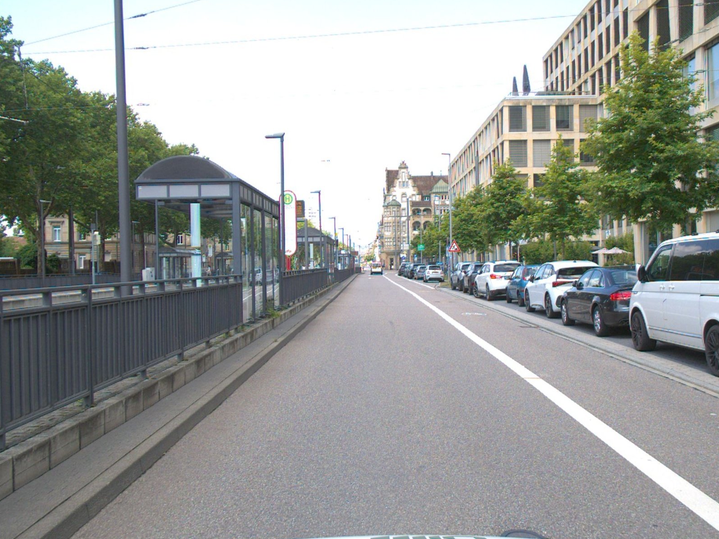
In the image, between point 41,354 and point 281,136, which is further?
point 281,136

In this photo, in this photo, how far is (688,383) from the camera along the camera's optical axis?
31.5 ft

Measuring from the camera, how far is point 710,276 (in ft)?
33.6

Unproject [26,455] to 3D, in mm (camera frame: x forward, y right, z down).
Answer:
(4683, -2083, 1115)

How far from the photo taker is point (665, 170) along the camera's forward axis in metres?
22.4

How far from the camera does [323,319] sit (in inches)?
814

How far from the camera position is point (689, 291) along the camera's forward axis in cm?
1087

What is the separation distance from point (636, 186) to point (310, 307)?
1085 centimetres

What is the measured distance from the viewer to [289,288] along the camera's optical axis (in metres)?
20.1

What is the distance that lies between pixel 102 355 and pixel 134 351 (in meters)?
0.78

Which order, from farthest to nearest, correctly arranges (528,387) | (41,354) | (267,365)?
(267,365) → (528,387) → (41,354)

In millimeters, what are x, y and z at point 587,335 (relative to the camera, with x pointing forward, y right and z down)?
(15793, 4981, 1379)

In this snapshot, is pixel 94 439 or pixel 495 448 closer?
pixel 94 439

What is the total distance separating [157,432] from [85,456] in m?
0.86

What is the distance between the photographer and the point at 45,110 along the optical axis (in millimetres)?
45070

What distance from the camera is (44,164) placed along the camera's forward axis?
181 ft

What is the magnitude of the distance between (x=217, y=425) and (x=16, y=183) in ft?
154

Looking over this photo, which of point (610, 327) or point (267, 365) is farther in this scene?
point (610, 327)

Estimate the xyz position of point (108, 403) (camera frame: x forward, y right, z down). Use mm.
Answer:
(6448, -2178, 1108)

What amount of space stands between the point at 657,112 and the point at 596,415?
16870 millimetres

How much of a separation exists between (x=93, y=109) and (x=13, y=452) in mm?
59527

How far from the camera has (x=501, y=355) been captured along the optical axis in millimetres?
12673

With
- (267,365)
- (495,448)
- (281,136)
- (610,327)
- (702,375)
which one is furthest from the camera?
(281,136)
